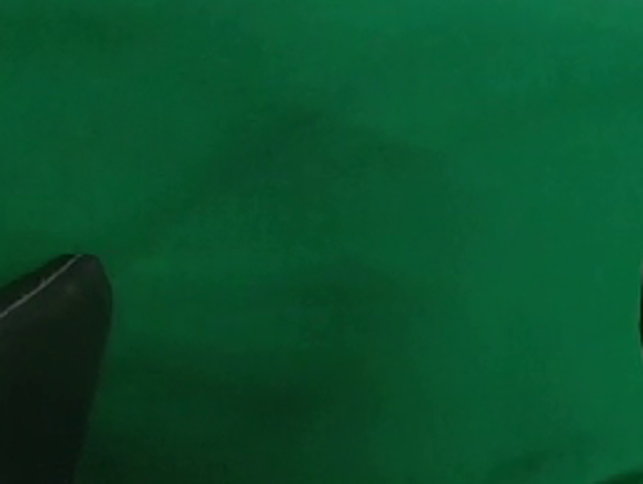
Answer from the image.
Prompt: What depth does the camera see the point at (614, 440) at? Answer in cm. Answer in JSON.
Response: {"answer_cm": 19.3}

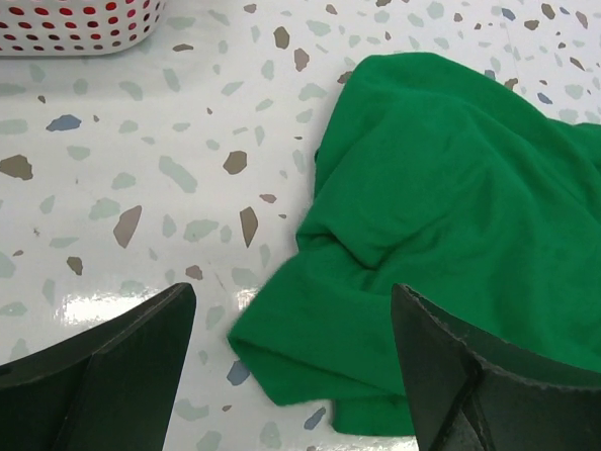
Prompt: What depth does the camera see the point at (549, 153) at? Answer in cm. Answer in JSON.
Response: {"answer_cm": 31.3}

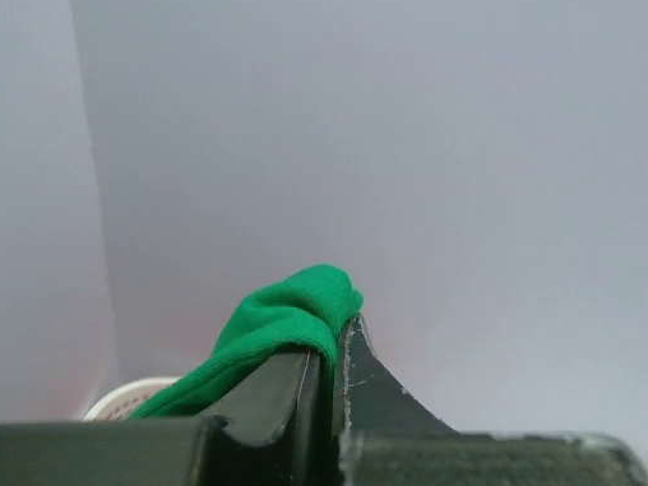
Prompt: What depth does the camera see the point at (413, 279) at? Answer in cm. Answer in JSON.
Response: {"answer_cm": 56.7}

